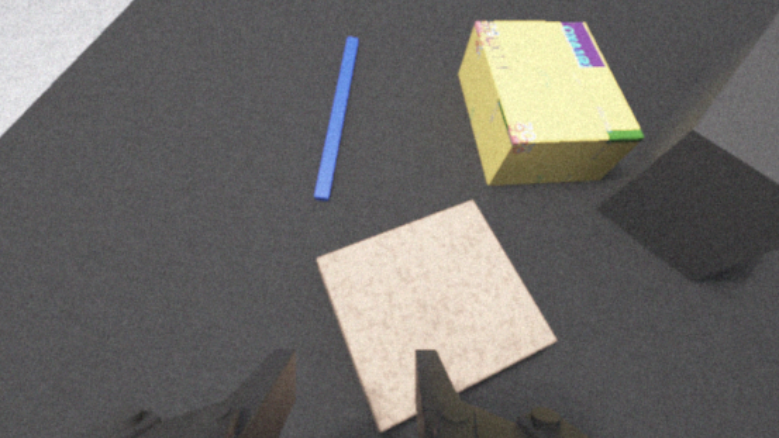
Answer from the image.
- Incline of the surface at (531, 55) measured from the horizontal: 0°
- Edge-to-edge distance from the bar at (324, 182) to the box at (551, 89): 0.080 metres
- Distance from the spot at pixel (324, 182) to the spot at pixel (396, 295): 0.085 metres
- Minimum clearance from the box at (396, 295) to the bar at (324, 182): 0.039 metres
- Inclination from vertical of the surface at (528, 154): 0°
